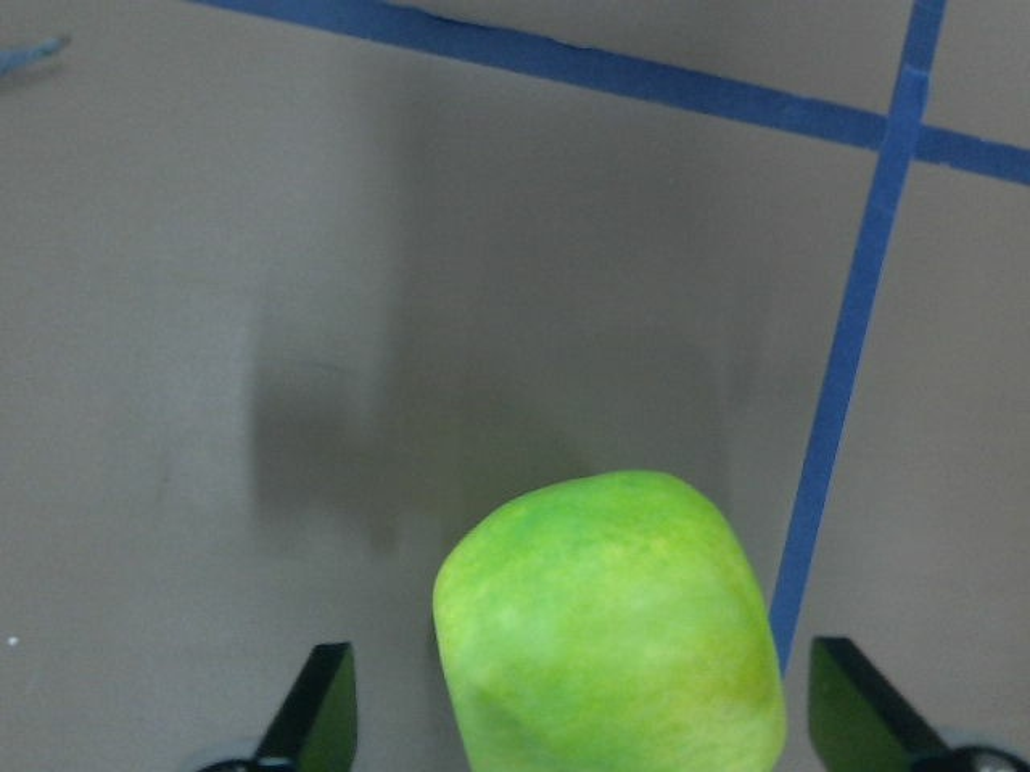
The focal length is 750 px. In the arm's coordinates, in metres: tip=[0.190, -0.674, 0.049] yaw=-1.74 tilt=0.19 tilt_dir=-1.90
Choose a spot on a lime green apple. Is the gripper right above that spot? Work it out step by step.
Lime green apple: at (599, 610)
Spot straight below the gripper: (577, 656)
Gap right in the picture ≈ 0.001 m
Gap up in the picture ≈ 0.016 m
Picture right, in the arm's axes = (cos(yaw), sin(yaw)) = (cos(-1.74), sin(-1.74)) = (-0.168, -0.986)
Picture up, in the arm's axes = (-sin(yaw), cos(yaw)) = (0.986, -0.168)
Move = gap right · picture right + gap up · picture up = 0.001 · (-0.168, -0.986) + 0.016 · (0.986, -0.168) = (0.016, -0.004) m
Goal = tip + move = (0.190, -0.674) + (0.016, -0.004) = (0.206, -0.678) m
Length of the move = √(0.016² + (-0.004)²) = 0.016 m
Lined up (within 0.02 m)? 0.016 < 0.02, so yes
